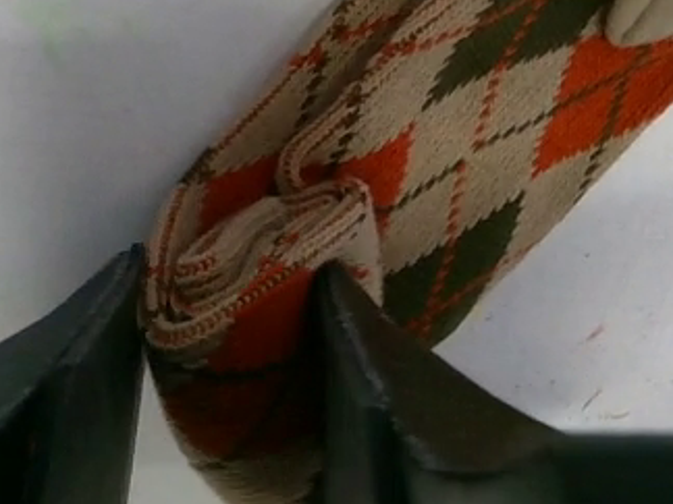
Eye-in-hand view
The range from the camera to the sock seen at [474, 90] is 16 centimeters.
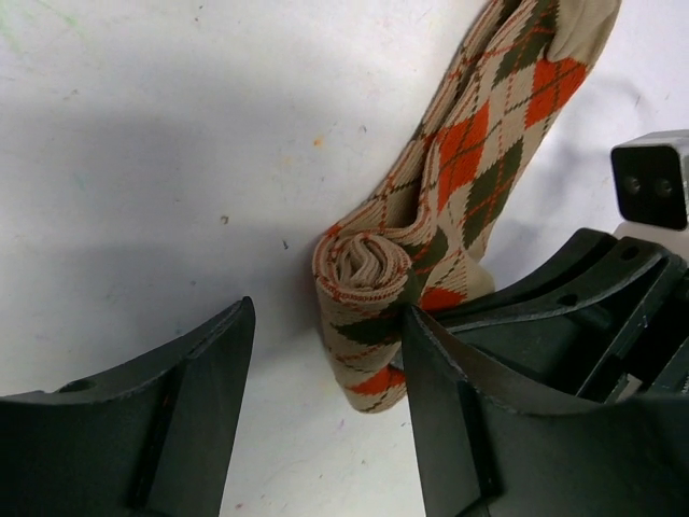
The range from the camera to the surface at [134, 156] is 12 centimeters.
